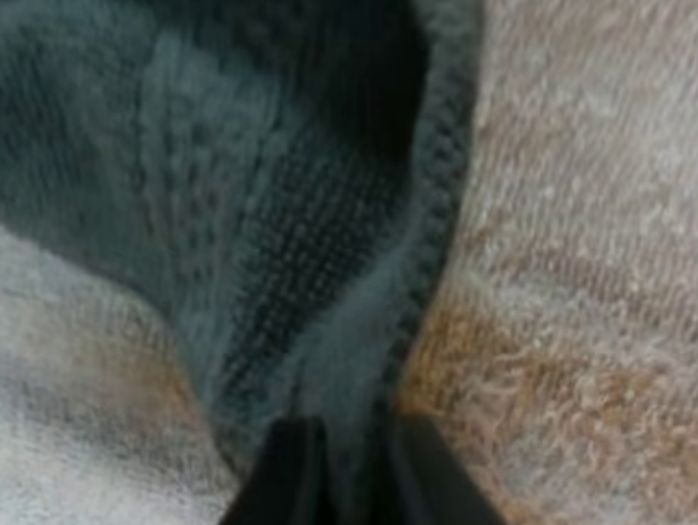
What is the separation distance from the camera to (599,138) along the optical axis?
0.751 ft

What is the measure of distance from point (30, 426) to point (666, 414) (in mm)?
146

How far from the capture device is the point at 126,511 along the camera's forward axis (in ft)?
0.761

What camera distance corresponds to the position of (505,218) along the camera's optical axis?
0.753ft

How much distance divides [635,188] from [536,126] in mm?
26

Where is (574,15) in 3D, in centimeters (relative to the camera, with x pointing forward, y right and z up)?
(22.7, 5.1, 5.6)

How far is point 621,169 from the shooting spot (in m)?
0.230

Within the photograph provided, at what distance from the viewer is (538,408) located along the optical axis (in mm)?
233

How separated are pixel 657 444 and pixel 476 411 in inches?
1.65

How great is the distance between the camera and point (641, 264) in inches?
9.11

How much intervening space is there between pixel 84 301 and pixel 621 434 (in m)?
0.127

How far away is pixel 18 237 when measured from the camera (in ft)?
0.740

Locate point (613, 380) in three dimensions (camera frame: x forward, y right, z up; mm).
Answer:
(233, 60, -27)

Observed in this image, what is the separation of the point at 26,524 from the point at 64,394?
3.2 centimetres

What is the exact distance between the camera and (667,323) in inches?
9.17

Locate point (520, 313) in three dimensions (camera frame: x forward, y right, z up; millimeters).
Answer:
(231, 39, -12)

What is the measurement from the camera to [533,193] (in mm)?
229
